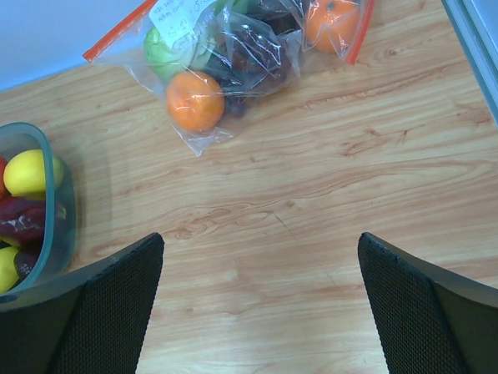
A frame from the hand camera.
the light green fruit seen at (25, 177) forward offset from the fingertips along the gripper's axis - 23.0 centimetres
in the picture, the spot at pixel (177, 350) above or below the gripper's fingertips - Below
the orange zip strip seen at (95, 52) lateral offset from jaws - Left: 23.5 centimetres
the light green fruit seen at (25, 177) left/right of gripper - Left
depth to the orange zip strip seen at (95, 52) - 44.8 centimetres
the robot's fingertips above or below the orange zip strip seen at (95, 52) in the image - Below
